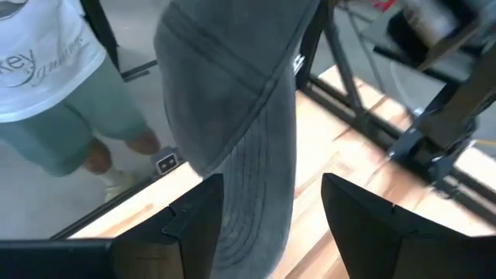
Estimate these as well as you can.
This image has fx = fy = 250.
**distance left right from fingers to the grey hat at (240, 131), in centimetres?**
1.7 left

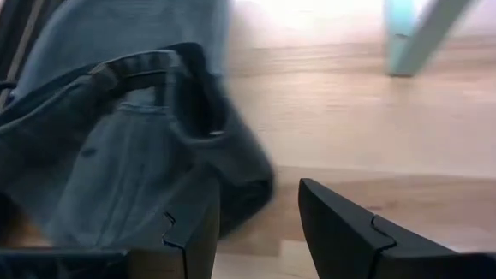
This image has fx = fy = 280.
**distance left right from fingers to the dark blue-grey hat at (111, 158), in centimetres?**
9.4 left

